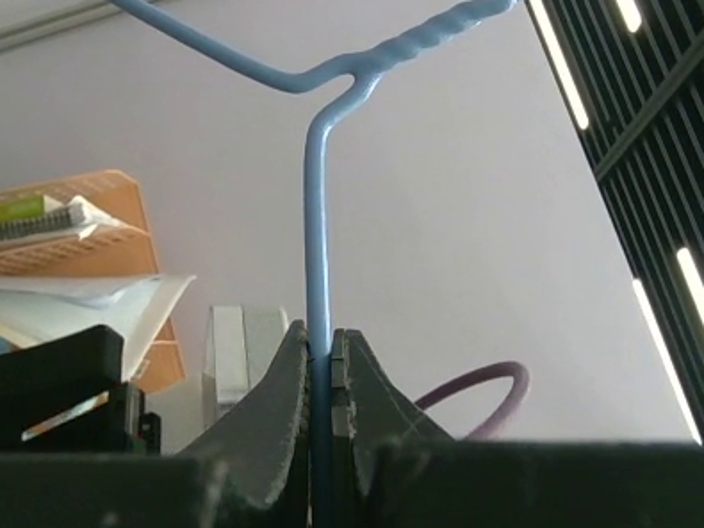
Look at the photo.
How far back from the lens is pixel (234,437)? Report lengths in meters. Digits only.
0.088
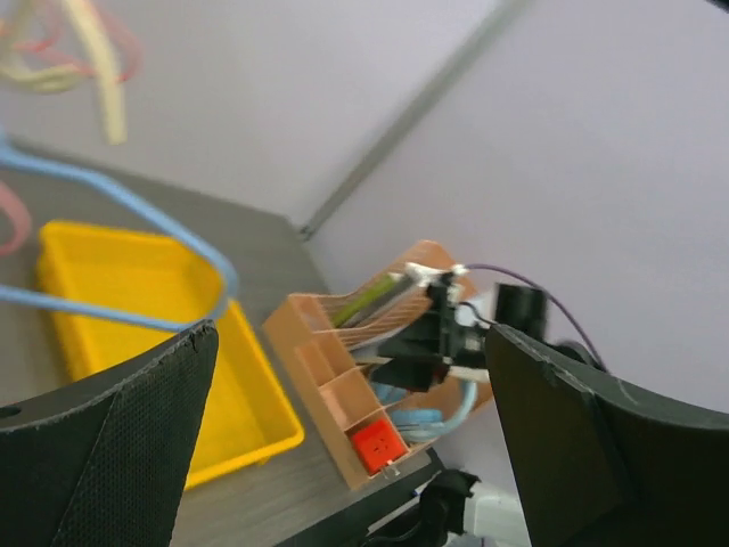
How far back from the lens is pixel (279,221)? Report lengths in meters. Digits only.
1.162
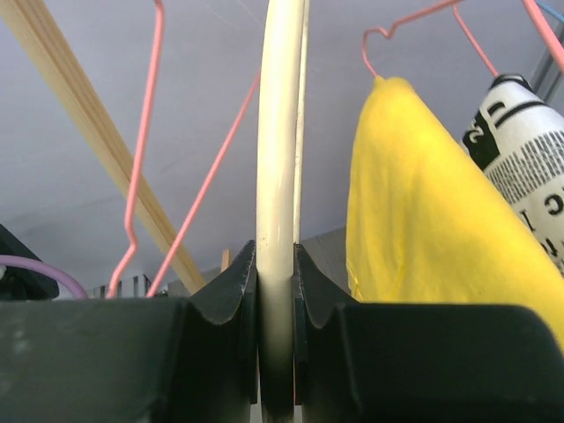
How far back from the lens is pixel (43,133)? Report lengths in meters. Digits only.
0.387
